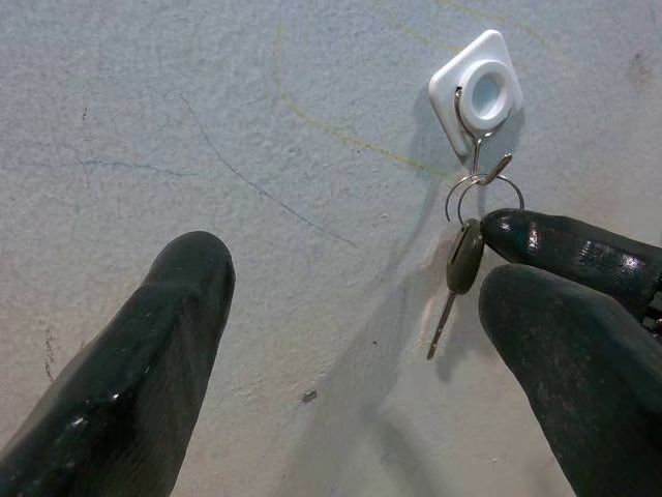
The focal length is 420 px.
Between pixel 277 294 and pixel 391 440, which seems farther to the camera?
pixel 391 440

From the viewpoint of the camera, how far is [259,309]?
0.19 m

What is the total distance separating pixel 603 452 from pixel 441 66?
16.8 centimetres

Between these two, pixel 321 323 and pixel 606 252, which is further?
pixel 321 323

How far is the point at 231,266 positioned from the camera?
0.10 meters

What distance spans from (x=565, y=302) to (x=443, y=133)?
0.459 ft

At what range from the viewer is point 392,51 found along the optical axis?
0.585 ft

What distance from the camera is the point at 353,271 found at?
0.20 m

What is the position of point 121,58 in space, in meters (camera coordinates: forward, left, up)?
(0.140, 0.070, 0.062)

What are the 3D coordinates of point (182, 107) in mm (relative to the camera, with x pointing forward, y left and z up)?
(153, 55, 50)

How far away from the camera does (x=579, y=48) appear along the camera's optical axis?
213 millimetres

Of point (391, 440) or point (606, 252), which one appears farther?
point (391, 440)

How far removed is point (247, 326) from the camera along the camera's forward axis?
19.1cm

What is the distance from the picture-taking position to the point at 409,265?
216 millimetres

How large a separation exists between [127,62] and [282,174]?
0.07m

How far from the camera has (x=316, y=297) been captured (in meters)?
0.20

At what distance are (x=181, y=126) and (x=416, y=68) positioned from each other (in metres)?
0.10

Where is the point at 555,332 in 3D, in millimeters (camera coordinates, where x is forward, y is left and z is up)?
(76, -41, -16)

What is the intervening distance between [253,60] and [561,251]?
0.14 meters

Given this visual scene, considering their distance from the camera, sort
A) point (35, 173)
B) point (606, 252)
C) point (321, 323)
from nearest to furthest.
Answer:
point (35, 173)
point (606, 252)
point (321, 323)

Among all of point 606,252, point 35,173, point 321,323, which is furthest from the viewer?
point 321,323

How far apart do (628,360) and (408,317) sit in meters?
0.17

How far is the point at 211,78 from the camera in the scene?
6.06 inches
